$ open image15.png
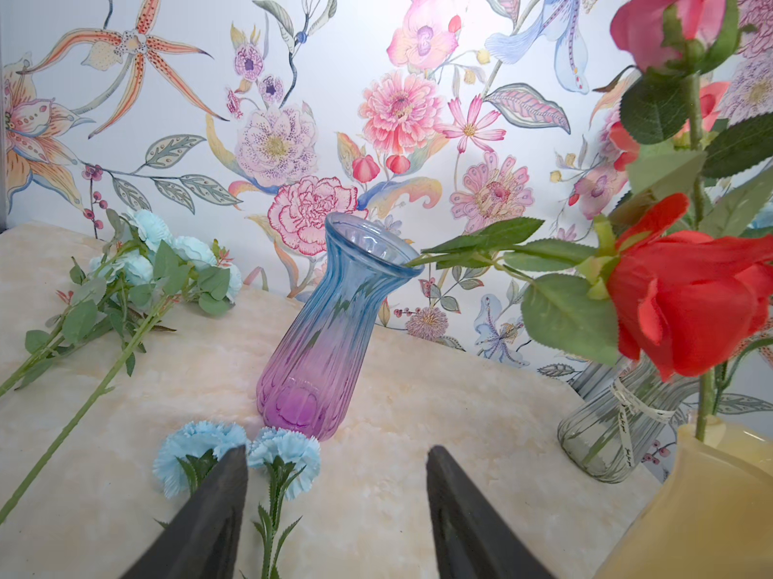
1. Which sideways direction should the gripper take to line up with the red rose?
Right
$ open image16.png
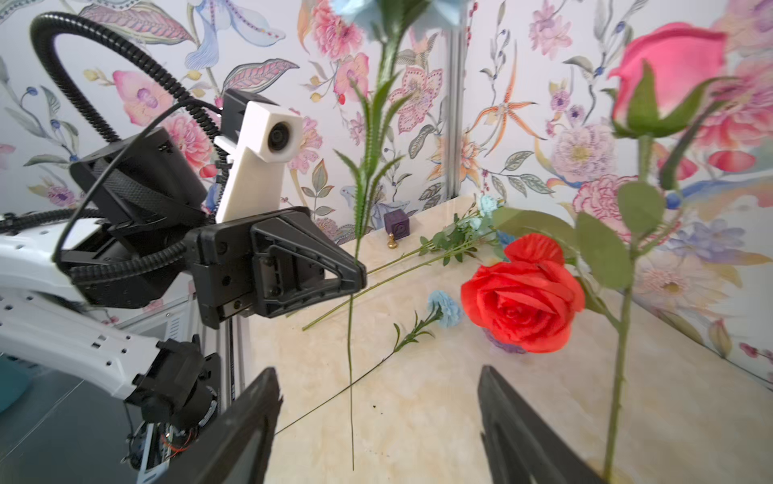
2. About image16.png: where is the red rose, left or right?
Right
